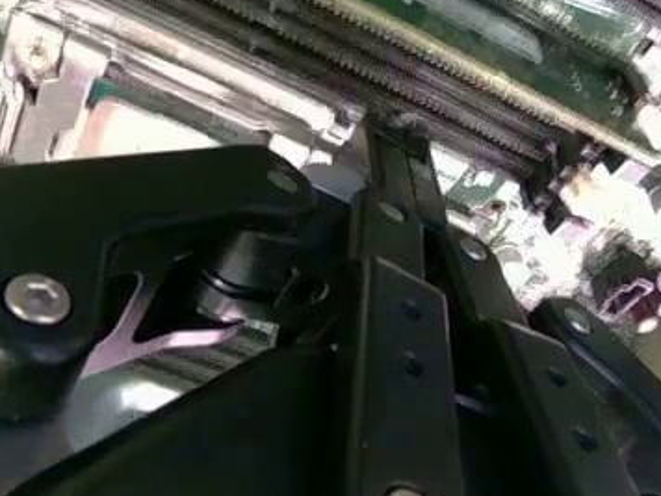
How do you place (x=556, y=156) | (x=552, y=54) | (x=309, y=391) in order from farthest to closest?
(x=556, y=156), (x=552, y=54), (x=309, y=391)

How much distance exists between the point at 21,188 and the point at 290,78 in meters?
0.087

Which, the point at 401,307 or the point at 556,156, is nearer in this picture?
the point at 401,307

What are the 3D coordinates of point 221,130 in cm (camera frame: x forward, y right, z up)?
(16.8, -2.5, 2.7)

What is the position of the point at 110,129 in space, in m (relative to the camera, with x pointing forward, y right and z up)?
(0.166, -0.050, 0.027)

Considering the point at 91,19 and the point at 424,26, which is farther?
the point at 91,19

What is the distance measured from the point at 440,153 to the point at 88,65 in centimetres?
8.2

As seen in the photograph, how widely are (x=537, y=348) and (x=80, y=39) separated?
11.4 cm

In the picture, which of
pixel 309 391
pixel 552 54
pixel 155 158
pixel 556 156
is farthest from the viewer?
pixel 556 156

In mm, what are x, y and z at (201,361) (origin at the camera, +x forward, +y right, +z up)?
(238, -41, -36)

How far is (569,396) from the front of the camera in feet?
0.297

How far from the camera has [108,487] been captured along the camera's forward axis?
0.062 m

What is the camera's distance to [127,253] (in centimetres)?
9.1

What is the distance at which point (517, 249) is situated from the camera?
19.6 centimetres

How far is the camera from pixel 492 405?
93 millimetres

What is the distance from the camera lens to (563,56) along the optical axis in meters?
0.143

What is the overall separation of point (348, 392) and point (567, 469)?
25 mm

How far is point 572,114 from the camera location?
0.416 feet

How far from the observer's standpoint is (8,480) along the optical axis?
68 millimetres

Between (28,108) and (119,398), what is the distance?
115 mm

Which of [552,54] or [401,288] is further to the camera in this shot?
[552,54]

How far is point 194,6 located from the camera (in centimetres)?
14.8

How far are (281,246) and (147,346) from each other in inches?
0.94
